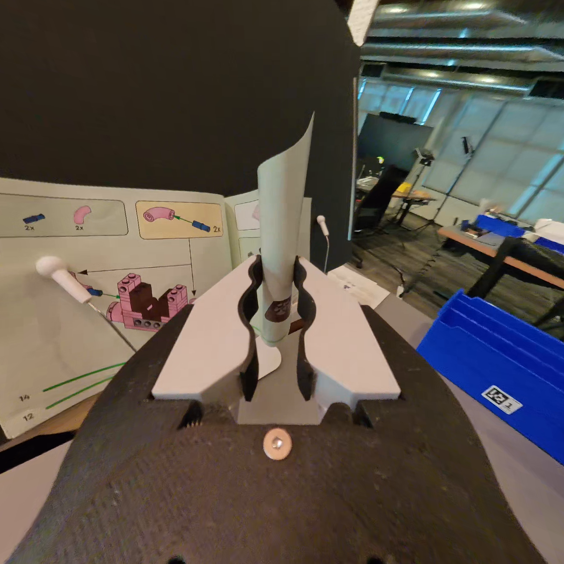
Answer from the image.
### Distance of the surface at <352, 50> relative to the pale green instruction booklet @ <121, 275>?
around 362 mm

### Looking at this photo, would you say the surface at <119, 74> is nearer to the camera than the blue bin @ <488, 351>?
yes

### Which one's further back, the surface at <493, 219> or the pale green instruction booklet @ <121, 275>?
the surface at <493, 219>

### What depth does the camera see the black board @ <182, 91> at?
around 143 mm

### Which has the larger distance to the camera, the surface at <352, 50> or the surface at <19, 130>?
the surface at <352, 50>

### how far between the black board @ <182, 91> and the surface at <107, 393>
around 165 mm

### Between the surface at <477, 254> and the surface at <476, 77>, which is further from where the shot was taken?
the surface at <476, 77>

